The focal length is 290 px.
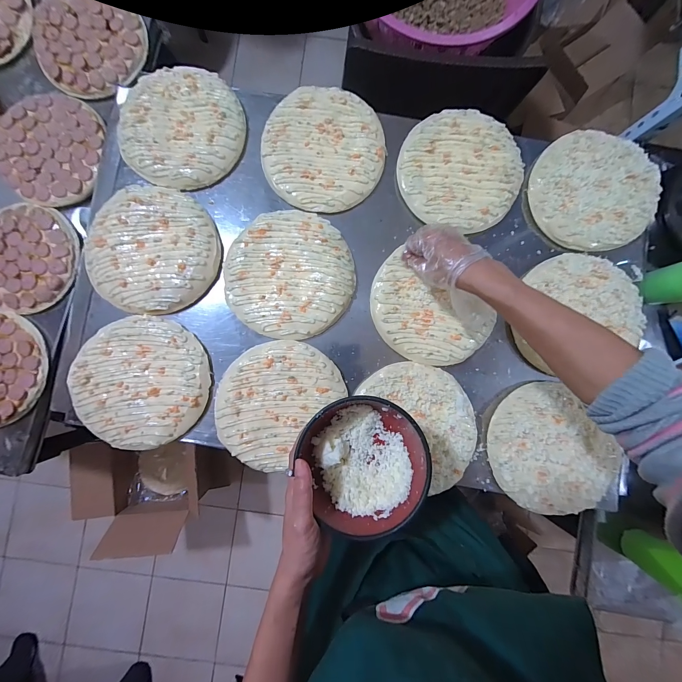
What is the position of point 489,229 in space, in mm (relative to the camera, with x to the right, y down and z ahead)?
(252, -189, 500)

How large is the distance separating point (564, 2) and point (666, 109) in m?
1.05

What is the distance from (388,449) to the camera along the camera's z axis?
1.206ft

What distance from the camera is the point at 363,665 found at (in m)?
0.20

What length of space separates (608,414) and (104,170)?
2.567 ft

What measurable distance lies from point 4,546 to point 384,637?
1898 mm

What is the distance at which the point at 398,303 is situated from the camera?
47.1 cm

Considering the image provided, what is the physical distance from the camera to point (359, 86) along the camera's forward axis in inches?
21.42

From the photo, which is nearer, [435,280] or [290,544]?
[290,544]

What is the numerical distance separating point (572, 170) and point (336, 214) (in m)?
0.39

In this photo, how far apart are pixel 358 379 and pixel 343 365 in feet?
0.11

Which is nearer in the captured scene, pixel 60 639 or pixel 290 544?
pixel 290 544

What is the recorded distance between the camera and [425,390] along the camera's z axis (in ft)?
1.50

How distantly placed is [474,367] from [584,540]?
0.41 metres

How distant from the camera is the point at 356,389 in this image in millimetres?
476

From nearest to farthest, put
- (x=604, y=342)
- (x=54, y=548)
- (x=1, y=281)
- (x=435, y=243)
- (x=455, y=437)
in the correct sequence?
(x=604, y=342) < (x=435, y=243) < (x=455, y=437) < (x=1, y=281) < (x=54, y=548)

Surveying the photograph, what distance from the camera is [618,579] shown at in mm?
533

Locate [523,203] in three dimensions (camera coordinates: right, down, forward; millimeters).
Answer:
(314, -237, 506)

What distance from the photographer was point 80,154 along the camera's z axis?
53.6 centimetres

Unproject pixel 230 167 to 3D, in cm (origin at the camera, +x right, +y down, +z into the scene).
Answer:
(-18.5, -29.0, 49.1)

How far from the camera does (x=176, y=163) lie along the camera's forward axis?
18.36 inches

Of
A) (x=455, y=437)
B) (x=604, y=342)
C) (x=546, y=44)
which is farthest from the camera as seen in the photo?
(x=546, y=44)
